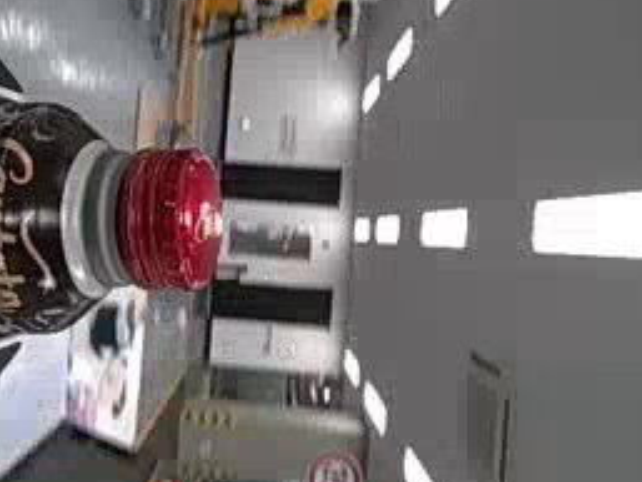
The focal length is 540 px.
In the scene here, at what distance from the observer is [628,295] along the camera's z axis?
2.64m

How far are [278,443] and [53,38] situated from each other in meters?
6.00

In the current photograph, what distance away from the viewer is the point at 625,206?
264.9 centimetres

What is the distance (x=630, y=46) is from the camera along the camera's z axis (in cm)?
279.9

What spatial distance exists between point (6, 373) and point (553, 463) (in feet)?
9.89

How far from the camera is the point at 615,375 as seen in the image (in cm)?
268.4

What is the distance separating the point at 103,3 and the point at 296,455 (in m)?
5.99

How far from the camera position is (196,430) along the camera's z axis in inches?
281.00

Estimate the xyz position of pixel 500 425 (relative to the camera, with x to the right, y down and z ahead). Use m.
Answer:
(1.120, 1.172, 3.652)

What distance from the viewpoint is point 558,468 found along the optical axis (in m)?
3.05

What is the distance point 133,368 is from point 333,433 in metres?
5.93

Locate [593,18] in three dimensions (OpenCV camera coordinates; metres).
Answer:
(1.475, -1.223, 3.115)

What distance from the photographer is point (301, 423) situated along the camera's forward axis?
717.5 centimetres

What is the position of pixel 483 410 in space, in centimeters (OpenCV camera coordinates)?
(108.8, 116.1, 392.0)

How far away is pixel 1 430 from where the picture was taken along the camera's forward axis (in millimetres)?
815

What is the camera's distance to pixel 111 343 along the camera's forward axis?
127.8 centimetres

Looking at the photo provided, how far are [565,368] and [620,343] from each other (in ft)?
1.45
